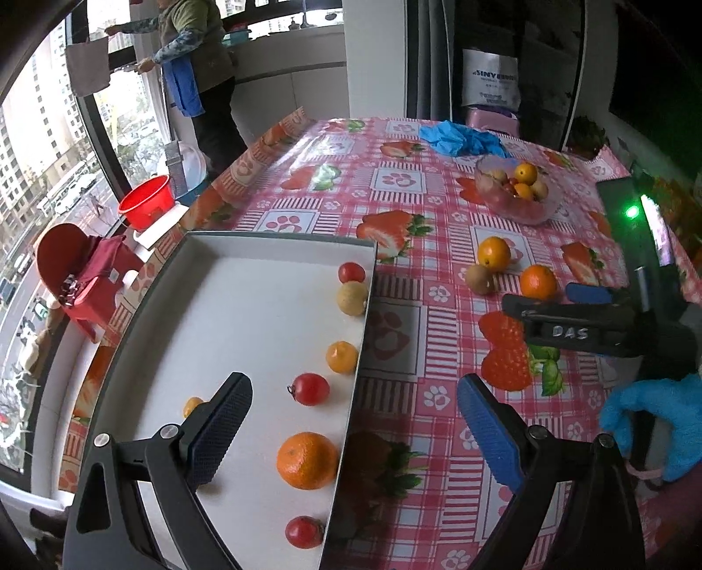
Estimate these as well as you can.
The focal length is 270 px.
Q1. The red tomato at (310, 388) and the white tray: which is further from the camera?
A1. the white tray

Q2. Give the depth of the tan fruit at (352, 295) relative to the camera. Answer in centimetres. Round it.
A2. 21 centimetres

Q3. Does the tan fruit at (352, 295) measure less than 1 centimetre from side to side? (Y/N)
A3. N

